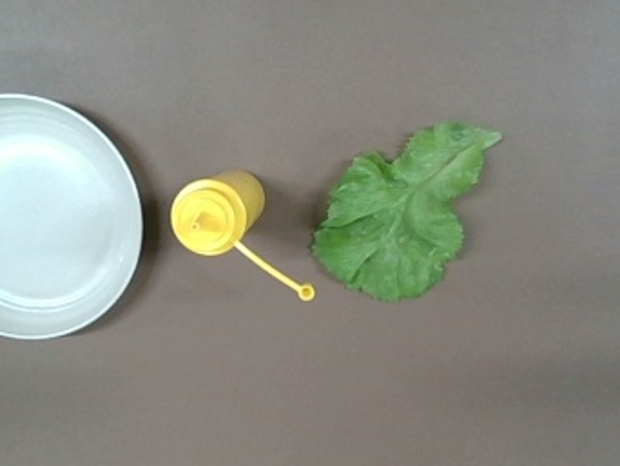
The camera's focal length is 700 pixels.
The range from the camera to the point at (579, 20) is 55 centimeters.
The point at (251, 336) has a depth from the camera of 60 centimeters.
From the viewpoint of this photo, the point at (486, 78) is 56 centimeters away.
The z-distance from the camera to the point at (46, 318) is 59 centimeters.
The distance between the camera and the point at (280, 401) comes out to 61 centimeters.
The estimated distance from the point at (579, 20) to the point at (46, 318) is 49 centimeters.
